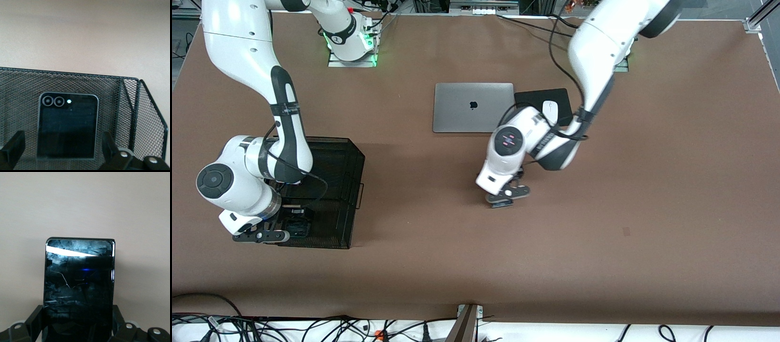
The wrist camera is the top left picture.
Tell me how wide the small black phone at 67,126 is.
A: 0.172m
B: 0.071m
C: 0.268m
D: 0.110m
B: 0.071m
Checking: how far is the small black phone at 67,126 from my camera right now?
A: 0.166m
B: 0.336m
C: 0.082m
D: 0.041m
A: 0.166m
